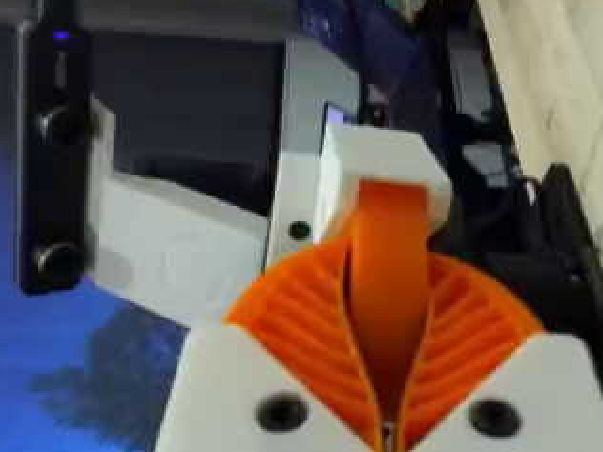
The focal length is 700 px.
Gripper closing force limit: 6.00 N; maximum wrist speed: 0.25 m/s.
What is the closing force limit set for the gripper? 6.00 N
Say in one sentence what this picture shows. It shows a blurry close-up of an orange and white gripper in front of another white device with a bracket and some dark equipment.
Compute the depth of the point at 189,4 in camera coordinates. I need it in centimeters. 269.7 centimetres
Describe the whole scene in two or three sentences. Two ribbed orange gripper fingers with white mounts are in the foreground, closed around or against an orange piece that joins a white block-like part. Behind them are a white bracket, a black bar with two round knobs, and a cluster of dark equipment. The background has a dark rectangular area, a blue area with a dark tree-like shape, and a pale surface along the right.
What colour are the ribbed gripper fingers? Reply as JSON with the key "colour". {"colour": "orange"}
